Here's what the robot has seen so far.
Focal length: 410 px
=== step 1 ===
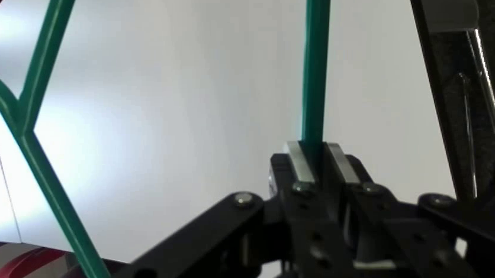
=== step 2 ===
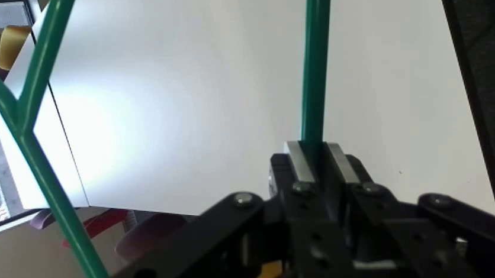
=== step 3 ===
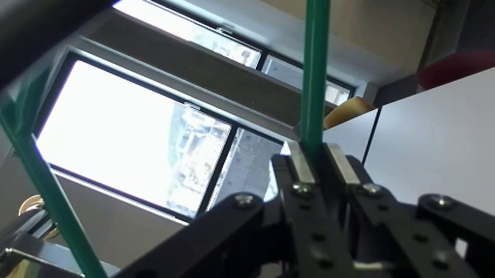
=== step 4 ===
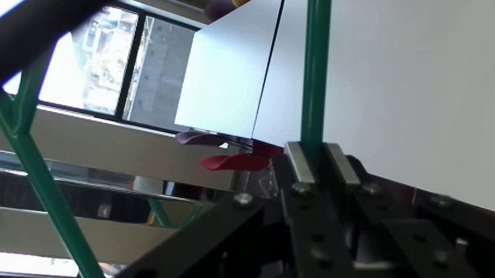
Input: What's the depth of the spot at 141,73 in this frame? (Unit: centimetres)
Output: about 333.6cm
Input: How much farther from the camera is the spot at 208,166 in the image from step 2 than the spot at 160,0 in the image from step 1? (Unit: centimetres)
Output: 24.7cm
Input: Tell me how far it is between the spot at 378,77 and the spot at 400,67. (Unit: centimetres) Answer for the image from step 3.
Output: about 25.8cm
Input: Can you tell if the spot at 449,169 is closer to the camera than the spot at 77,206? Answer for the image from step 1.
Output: yes
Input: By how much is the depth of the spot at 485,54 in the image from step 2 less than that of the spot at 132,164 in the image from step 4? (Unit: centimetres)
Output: 190.1cm
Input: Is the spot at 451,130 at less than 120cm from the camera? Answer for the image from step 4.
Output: yes
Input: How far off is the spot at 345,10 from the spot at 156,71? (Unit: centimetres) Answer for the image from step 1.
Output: about 36.7cm
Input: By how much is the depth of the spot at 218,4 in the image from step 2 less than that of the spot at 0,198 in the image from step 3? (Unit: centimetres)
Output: 199.5cm
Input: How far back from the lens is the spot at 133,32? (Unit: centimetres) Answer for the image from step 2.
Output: about 97.3cm
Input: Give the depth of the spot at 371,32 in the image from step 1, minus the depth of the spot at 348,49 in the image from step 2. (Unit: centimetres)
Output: -12.9cm
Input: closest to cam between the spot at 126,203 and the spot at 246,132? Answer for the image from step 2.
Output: the spot at 246,132
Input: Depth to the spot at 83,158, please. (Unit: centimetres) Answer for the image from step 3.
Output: about 318.4cm
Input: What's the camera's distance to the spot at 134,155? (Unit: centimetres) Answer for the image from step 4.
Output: about 297.7cm
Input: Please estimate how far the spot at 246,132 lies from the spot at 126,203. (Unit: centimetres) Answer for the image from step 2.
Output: about 71.7cm
